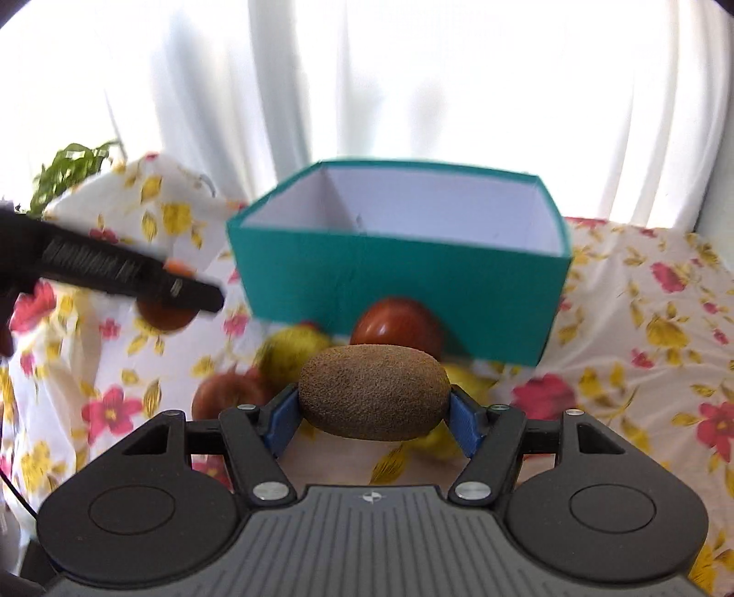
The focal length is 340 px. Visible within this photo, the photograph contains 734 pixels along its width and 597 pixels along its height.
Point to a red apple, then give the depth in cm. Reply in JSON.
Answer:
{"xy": [399, 322], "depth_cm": 23.7}

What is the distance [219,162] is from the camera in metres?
0.555

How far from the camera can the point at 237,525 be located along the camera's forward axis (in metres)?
0.046

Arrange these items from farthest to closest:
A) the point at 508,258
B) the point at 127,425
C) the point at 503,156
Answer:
the point at 503,156
the point at 127,425
the point at 508,258

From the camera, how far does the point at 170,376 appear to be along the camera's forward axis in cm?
29.0

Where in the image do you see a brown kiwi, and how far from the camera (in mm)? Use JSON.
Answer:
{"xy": [374, 397], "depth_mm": 110}

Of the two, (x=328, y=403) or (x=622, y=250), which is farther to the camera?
(x=622, y=250)

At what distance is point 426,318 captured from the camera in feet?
0.795

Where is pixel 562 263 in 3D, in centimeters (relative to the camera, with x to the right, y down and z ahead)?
(13.2, -3.1, 21.0)

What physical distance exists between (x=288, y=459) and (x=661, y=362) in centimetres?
36.3

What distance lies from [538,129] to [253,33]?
0.464 metres

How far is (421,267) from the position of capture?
24.7cm

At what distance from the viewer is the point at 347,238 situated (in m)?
0.250

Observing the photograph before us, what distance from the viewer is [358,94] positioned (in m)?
0.442

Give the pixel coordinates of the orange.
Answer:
[164, 317]

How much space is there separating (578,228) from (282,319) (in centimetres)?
47.4

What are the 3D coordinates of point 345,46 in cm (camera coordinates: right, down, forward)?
(-3.9, -37.6, 38.4)

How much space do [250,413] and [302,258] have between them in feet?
0.651

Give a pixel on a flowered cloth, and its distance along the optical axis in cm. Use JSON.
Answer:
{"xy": [642, 322], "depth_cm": 30.2}

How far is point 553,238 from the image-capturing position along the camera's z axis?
0.905ft

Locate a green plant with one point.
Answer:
[68, 170]

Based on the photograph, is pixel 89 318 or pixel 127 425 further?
pixel 89 318
